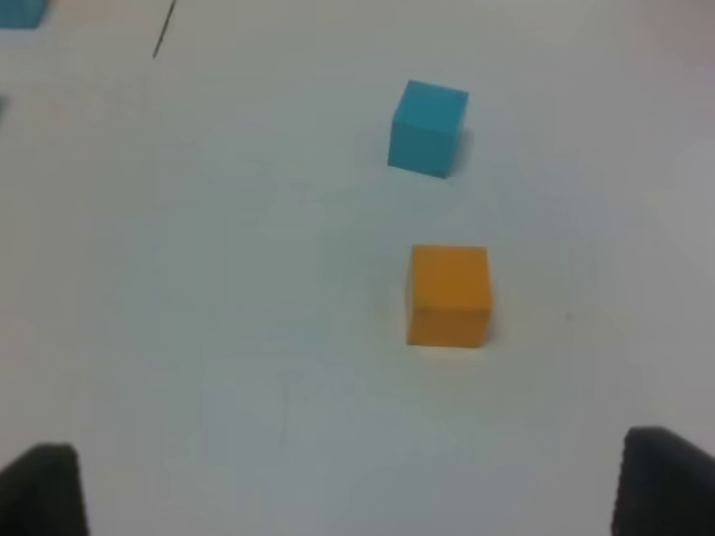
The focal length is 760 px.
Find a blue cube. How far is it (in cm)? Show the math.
Location: (428, 119)
Edges: (417, 171), (436, 86)
Apparent span = √((436 − 417)² + (171 − 86)²) = 87 px
Actual span ≈ 5.5 cm
Depth = focal length × actual span / apparent span = 760 × 5.5 / 87 = 48.0 cm
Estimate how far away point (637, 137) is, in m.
0.524
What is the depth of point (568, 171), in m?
0.504
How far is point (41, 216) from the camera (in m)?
0.477
